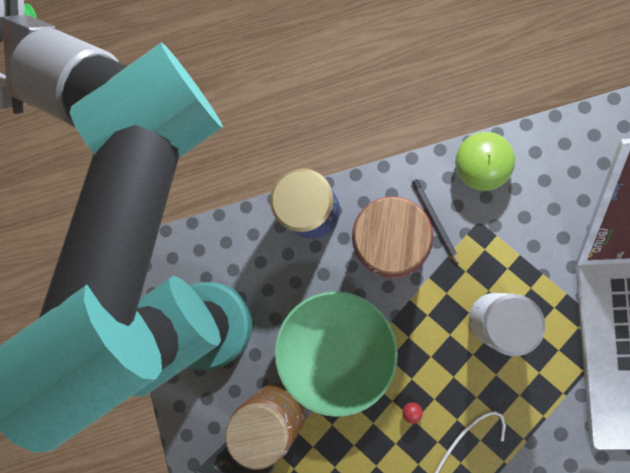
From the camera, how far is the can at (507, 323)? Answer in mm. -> 659
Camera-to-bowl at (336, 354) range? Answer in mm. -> 795
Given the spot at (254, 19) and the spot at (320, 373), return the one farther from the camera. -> spot at (254, 19)
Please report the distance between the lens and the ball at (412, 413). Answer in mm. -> 757
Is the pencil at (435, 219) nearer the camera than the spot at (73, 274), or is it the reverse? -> spot at (73, 274)
